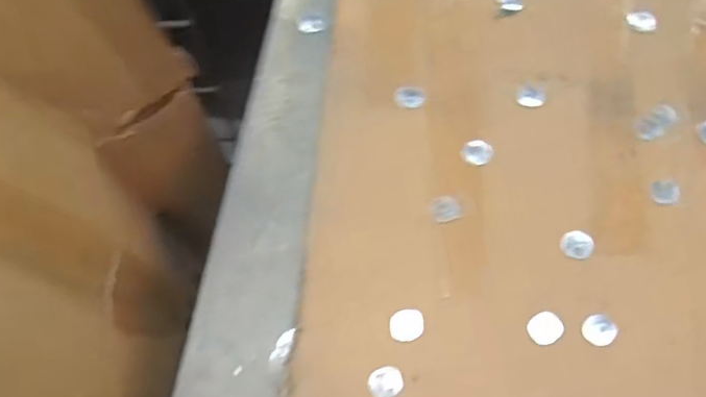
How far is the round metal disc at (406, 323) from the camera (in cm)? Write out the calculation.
Edge pixels: (388, 325), (424, 325)
True size ≈ 2.7 cm
Apparent size = 424 − 388 = 36 px
Focal length ≈ 630 px
Depth = focal length × true size / apparent size = 630 × 2.7 / 36 = 47.2 cm
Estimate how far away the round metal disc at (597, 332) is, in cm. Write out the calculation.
Edge pixels: (581, 330), (618, 330)
True size ≈ 2.8 cm
Apparent size = 618 − 581 = 37 px
Depth = focal length × true size / apparent size = 630 × 2.8 / 37 = 47.7 cm
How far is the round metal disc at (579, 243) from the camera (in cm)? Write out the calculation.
Edge pixels: (560, 245), (594, 245)
True size ≈ 2.7 cm
Apparent size = 594 − 560 = 34 px
Depth = focal length × true size / apparent size = 630 × 2.7 / 34 = 50.0 cm
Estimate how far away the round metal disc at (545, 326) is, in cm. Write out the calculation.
Edge pixels: (526, 328), (564, 328)
True size ≈ 2.9 cm
Apparent size = 564 − 526 = 38 px
Depth = focal length × true size / apparent size = 630 × 2.9 / 38 = 48.1 cm
